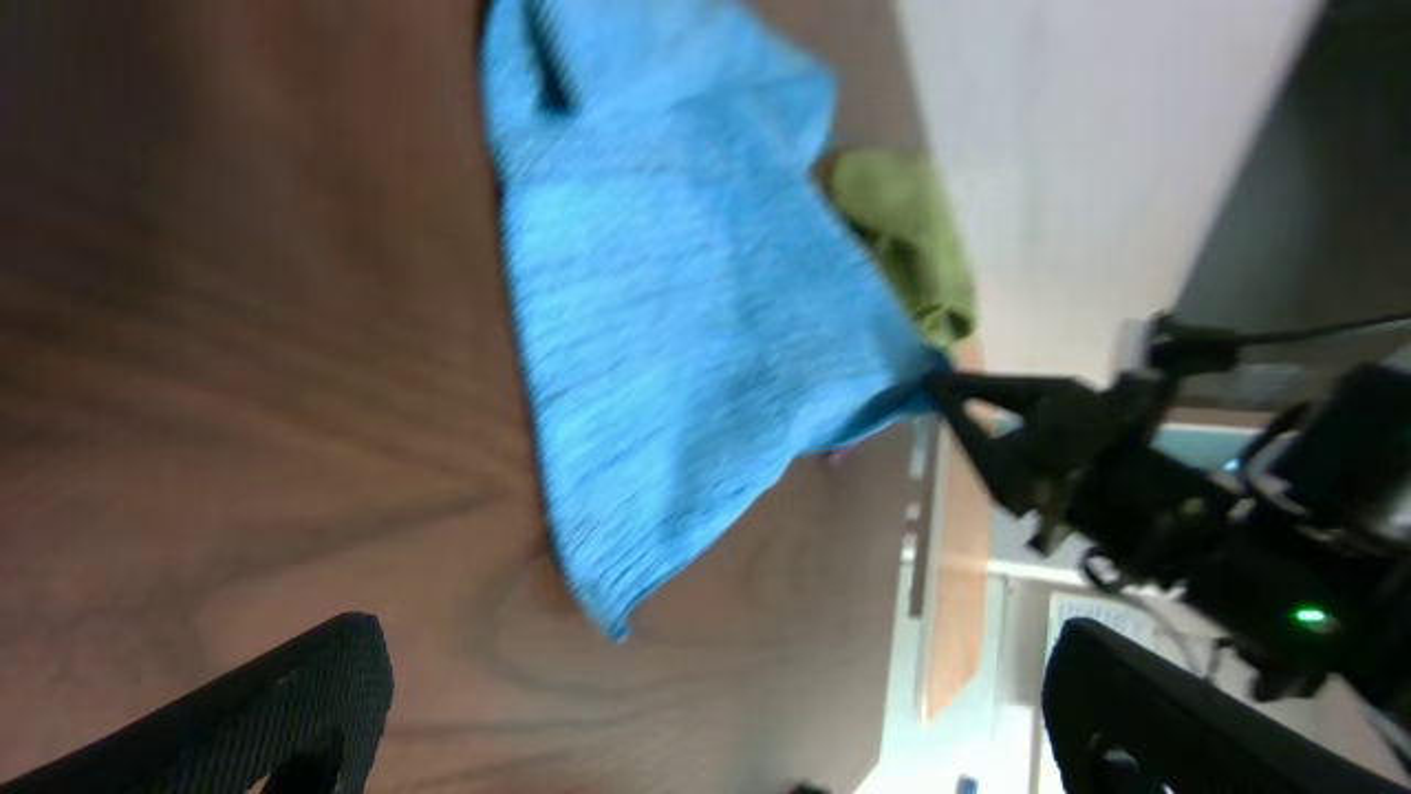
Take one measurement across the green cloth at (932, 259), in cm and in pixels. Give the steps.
True size ≈ 17.7 cm
Opposite edges: (859, 150), (976, 324)
Size in the image = √((976 - 859)² + (324 - 150)²) = 210 px
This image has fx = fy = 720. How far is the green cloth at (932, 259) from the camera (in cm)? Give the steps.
Depth = focal length · true size / size in the image = 720 · 17.7 / 210 = 60.7 cm
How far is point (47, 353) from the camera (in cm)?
12.4
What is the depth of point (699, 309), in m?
0.346
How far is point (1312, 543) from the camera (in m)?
0.278
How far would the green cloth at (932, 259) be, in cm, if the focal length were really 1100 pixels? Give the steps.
Depth = focal length · true size / size in the image = 1100 · 17.7 / 210 = 92.7 cm
